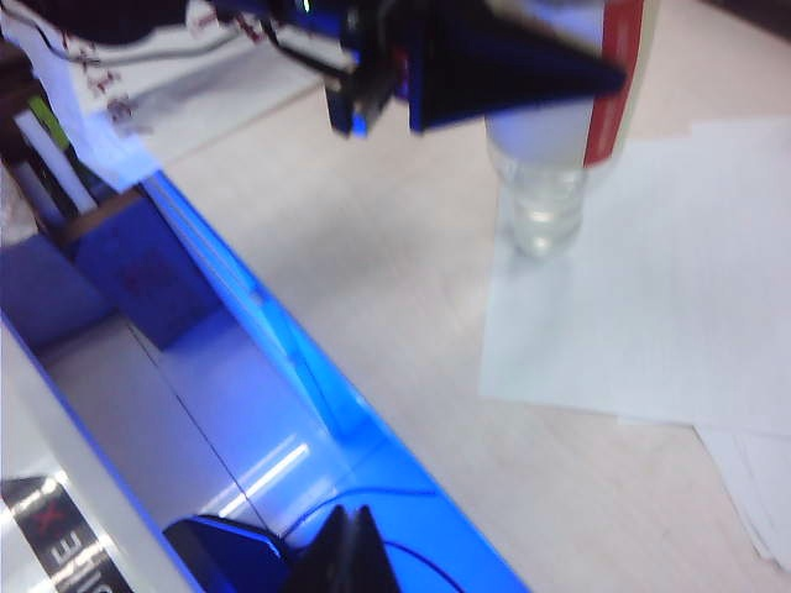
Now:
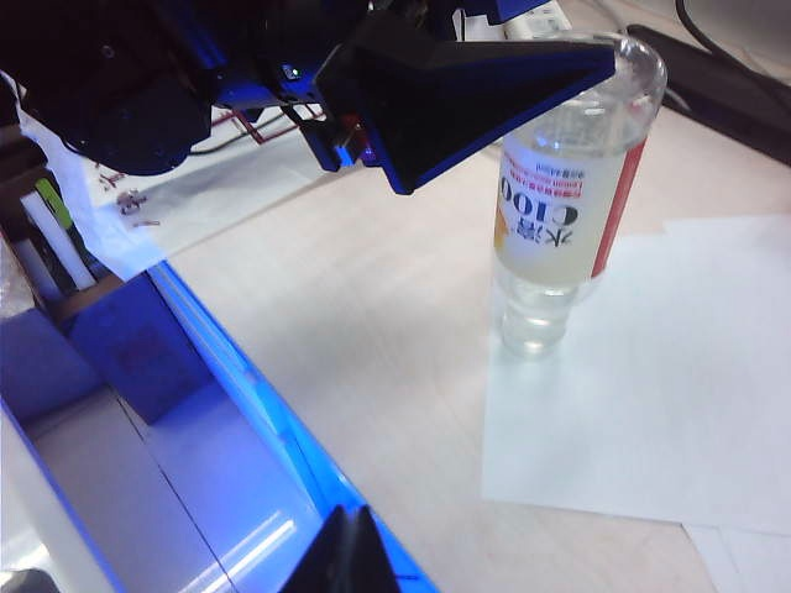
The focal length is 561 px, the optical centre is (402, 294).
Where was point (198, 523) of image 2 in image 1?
[213, 441]
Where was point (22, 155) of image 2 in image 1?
[17, 75]
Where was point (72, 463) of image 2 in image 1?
[87, 387]
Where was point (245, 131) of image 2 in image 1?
[238, 29]
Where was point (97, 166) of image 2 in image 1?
[84, 68]
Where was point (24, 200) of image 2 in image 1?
[18, 120]
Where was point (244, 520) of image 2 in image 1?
[257, 439]
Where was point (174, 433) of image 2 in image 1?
[186, 357]
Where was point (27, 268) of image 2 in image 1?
[27, 191]
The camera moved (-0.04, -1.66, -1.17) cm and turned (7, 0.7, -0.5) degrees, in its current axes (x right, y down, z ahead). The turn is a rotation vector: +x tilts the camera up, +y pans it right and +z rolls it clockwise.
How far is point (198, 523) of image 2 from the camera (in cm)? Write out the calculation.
In image 1: (213, 441)
Lens distortion: small
Without the rotation = (213, 441) rotated by (-7, -0.7, 0.5) degrees = (196, 516)
Shift in y = 516 - 523 = -7 px, too small to triangulate
Depth ~ 114.2 cm
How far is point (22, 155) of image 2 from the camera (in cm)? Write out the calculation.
In image 1: (17, 75)
Lens distortion: small
Without the rotation = (17, 75) rotated by (-7, -0.7, 0.5) degrees = (24, 146)
Shift in y = 146 - 155 = -9 px, too small to triangulate
Depth ~ 100.7 cm
